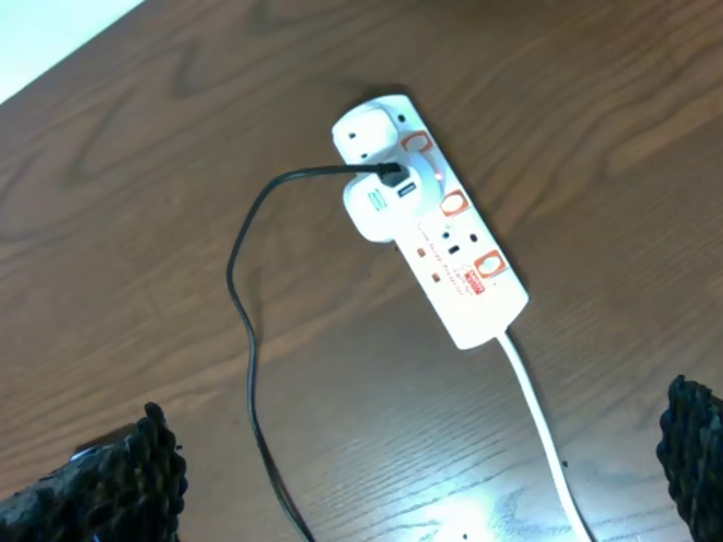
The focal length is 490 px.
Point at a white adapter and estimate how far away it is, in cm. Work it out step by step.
Pixel: (411, 210)
Opposite edges: (352, 111), (490, 339)
Size in pixels = √((490 − 352)² + (339 − 111)²) = 267 px
Physical size ≈ 20.5 cm
Distance from the camera = focal length × physical size / size in pixels = 490 × 20.5 / 267 = 37.6 cm
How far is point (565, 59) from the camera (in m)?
0.381
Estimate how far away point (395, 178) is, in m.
0.341
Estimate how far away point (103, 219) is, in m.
0.453
